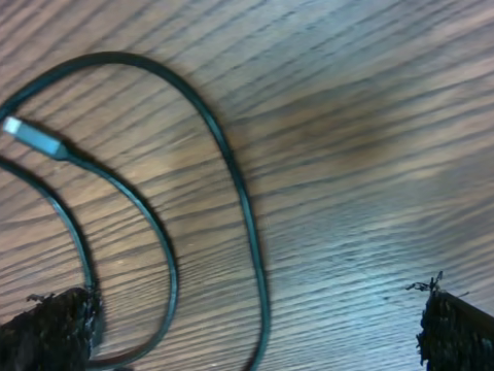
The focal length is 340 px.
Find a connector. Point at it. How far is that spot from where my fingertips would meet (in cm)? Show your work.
Where the fingertips would meet: pixel (262, 306), depth ≈ 9.5 cm
Connector: pixel (41, 140), depth ≈ 15.5 cm
Forward = object depth − fingertip depth = 15.5 − 9.5 = 6.0 cm
Right of the fingertips ≈ -10.4 cm
Down from the fingertips ≈ -5.5 cm
Total distance = √(forward² + right² + down²) = √(6.0² + (-10.4)² + (-5.5)²) = 13.2 cm
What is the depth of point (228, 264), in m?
0.166
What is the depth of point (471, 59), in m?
0.129
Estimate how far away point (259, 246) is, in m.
0.161
